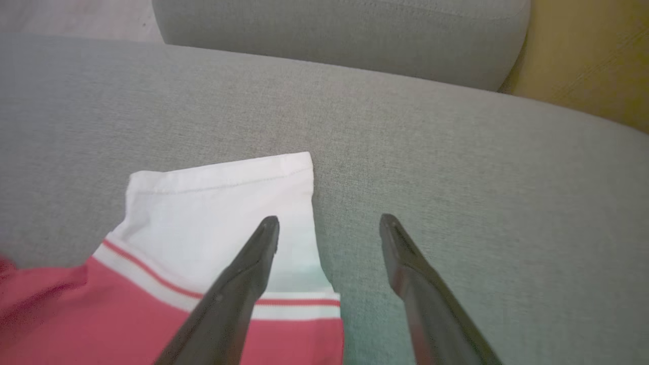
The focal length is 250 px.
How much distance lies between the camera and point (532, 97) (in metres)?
0.351

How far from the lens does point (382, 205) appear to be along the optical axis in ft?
0.613

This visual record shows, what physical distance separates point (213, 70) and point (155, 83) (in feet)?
0.180

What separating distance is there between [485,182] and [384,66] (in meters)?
0.260

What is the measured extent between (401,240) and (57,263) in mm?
239

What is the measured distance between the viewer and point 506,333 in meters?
0.161

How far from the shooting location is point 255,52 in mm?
385

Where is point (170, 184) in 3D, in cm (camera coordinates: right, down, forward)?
(-11.8, -1.4, 19.0)

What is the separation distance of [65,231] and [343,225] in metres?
0.209

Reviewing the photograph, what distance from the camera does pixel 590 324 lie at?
0.164 metres

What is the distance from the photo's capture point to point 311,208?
18.2 cm

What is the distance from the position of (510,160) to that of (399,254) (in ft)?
0.604

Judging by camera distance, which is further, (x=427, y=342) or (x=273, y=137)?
(x=273, y=137)

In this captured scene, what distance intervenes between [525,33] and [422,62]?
14.7 centimetres

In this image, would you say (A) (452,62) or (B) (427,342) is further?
(A) (452,62)

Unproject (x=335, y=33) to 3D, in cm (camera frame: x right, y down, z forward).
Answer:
(1.6, -23.7, 34.6)

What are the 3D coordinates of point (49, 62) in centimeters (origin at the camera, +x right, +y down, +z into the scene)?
(-29.4, -15.1, 24.9)

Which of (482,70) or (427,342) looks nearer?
(427,342)

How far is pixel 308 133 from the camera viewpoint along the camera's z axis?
8.23 inches

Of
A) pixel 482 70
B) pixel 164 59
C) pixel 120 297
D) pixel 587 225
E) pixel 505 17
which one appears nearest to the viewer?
pixel 120 297

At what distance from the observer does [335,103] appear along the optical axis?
0.222 m

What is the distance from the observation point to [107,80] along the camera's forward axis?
0.769ft

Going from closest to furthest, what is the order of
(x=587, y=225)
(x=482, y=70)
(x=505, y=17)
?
1. (x=587, y=225)
2. (x=505, y=17)
3. (x=482, y=70)
